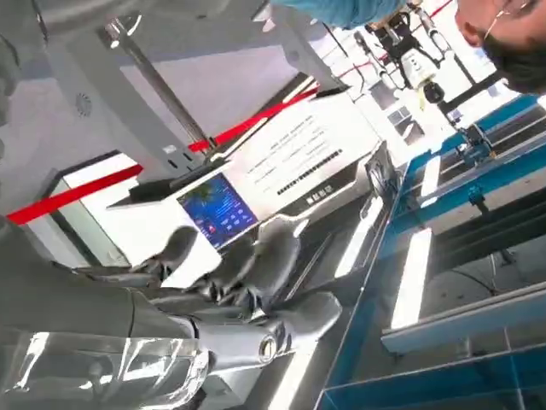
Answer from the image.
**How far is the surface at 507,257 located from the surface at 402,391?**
around 1.58 m

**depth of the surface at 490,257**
around 3.07 m

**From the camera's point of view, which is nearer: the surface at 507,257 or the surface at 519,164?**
the surface at 507,257

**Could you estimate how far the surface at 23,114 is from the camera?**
around 2.08 m

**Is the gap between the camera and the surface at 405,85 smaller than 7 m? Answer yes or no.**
yes

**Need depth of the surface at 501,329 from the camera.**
around 2.19 m

